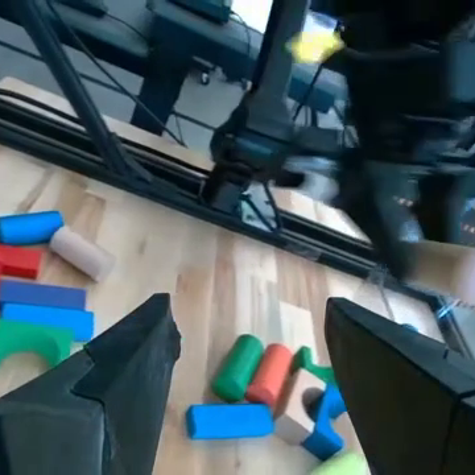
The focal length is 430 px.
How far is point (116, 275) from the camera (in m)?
0.453
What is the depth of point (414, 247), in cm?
26.5
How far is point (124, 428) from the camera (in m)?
0.066
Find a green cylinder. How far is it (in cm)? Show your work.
Pixel: (238, 370)
Opposite edges: (224, 398), (254, 337)
Span in pixels = √((254 - 224)² + (398 - 337)²) = 68 px
True span ≈ 6.6 cm
Distance = focal length · true span / span in pixels = 430 · 6.6 / 68 = 41.7 cm
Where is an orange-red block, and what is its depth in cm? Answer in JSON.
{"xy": [273, 370], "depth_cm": 40.4}
